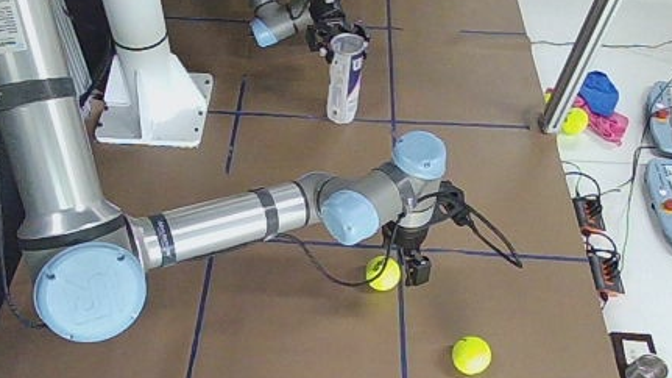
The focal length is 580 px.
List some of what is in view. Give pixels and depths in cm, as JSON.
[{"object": "small metal cup", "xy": [649, 372], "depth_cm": 108.4}, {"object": "blue cloth", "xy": [601, 94], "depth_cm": 164.8}]
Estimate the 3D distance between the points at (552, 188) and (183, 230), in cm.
92.7
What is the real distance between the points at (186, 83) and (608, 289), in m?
1.09
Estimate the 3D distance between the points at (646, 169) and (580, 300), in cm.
56.2
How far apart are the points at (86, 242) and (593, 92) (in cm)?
156.0
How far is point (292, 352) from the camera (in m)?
1.09
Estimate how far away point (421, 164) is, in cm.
79.6
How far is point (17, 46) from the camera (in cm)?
56.9
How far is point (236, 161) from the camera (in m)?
1.39
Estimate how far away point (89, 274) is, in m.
0.61
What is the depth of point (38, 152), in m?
0.60
